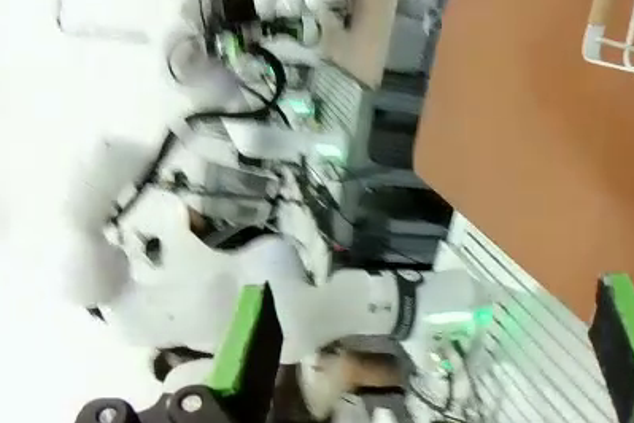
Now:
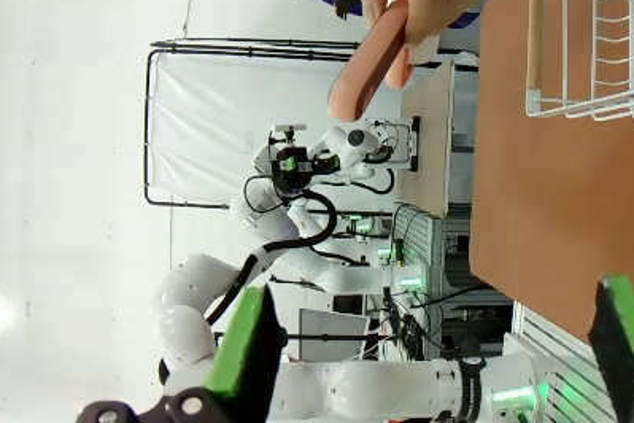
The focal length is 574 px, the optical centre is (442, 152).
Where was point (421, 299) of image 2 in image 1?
[340, 173]
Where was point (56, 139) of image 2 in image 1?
out of view
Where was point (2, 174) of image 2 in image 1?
out of view
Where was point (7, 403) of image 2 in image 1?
out of view
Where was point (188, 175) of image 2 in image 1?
[105, 3]
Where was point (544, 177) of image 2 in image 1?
[537, 98]
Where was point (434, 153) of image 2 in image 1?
[373, 15]
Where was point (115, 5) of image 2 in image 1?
out of view
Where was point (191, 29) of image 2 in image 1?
out of view
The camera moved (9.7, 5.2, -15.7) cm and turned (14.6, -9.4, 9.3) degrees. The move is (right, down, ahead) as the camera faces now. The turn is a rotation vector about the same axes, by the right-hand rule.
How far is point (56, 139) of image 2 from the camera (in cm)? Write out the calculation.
Same point in image 1: out of view, so can't triangulate
Depth: about 438.1 cm
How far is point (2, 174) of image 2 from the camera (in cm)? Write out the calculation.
Same point in image 1: out of view, so can't triangulate
Depth: about 416.8 cm
